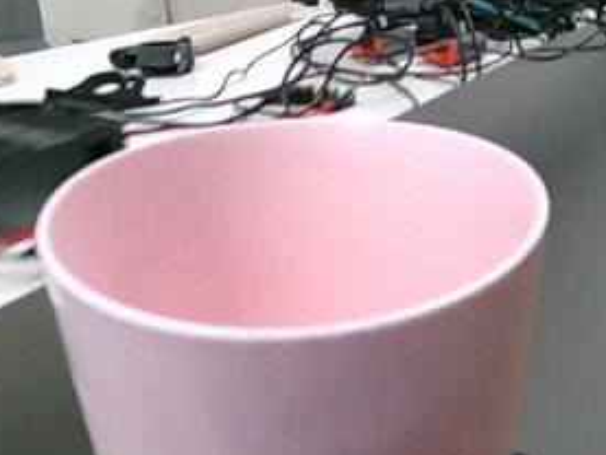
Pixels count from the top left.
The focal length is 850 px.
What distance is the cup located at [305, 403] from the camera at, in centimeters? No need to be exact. 9cm.
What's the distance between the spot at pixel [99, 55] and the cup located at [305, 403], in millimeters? 1225mm.
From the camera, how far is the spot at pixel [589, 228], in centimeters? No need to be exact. 53cm.
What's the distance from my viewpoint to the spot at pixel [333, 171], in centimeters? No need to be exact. 15cm.
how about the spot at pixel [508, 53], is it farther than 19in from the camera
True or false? True.
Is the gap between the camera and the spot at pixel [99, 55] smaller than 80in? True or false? True.
